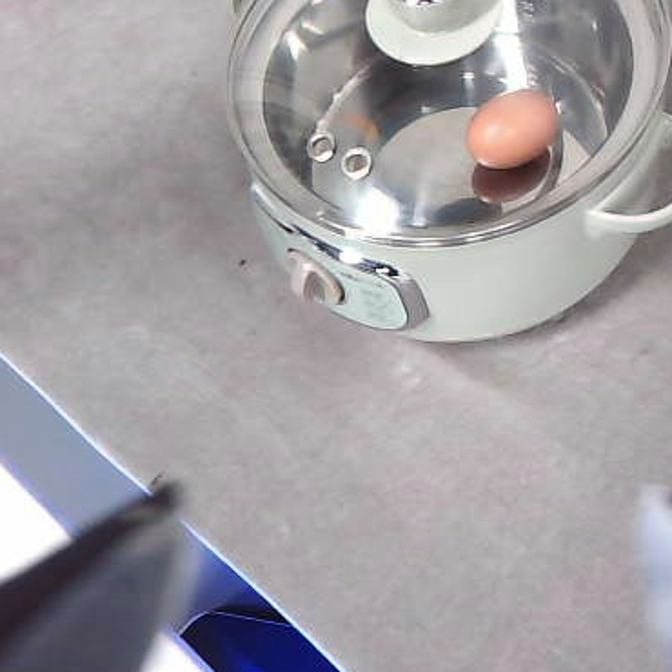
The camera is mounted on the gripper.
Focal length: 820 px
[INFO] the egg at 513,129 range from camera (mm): 450
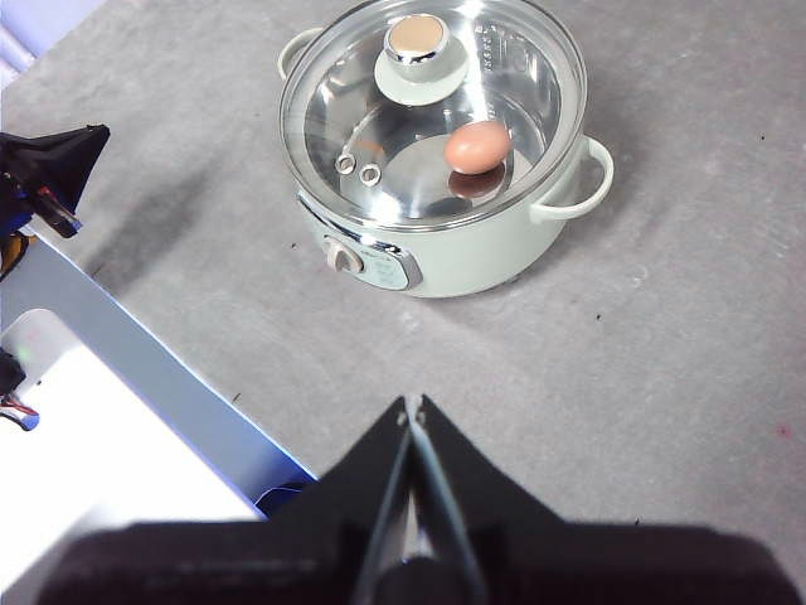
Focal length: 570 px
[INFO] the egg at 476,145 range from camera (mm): 449
